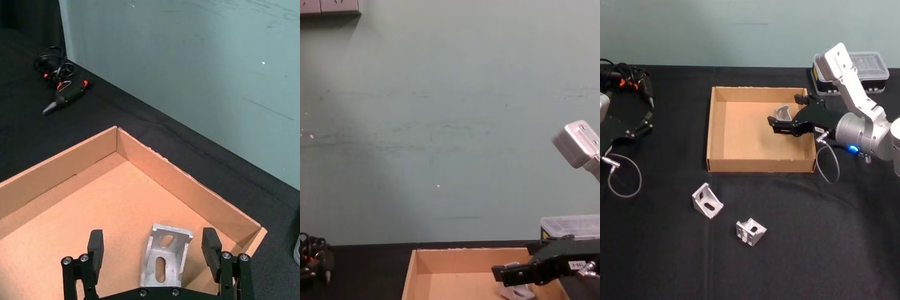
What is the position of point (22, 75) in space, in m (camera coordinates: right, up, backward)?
(-0.247, 0.144, -0.458)

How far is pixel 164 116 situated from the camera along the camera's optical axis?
40.4 cm

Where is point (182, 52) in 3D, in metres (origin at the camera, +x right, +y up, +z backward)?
(0.084, 0.259, -0.655)

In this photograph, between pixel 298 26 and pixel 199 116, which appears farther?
pixel 199 116

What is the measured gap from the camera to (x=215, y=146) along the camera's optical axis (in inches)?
14.38

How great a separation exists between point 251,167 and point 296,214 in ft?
0.25

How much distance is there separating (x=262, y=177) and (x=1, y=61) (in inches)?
21.09

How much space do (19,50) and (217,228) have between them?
0.56 metres

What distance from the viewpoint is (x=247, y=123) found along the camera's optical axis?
621 mm

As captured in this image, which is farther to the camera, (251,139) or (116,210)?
(251,139)

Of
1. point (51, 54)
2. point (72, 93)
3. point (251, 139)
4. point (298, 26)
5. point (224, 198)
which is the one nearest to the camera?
point (224, 198)

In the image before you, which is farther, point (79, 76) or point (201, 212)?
point (79, 76)

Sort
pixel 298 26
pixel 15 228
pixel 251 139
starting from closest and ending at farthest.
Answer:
pixel 15 228 → pixel 298 26 → pixel 251 139

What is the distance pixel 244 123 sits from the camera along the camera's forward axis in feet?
2.06

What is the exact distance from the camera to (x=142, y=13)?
689 millimetres

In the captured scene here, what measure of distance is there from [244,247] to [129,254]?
10.5 cm

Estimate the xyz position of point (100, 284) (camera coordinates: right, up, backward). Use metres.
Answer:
(-0.042, -0.113, -0.203)

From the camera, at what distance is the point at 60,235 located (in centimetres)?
23.1

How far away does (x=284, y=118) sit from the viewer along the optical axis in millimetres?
557

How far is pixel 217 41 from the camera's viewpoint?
58.0cm

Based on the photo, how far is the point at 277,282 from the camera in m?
0.23

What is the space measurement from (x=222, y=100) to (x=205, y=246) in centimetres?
54.0

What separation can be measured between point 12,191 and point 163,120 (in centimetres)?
24.3
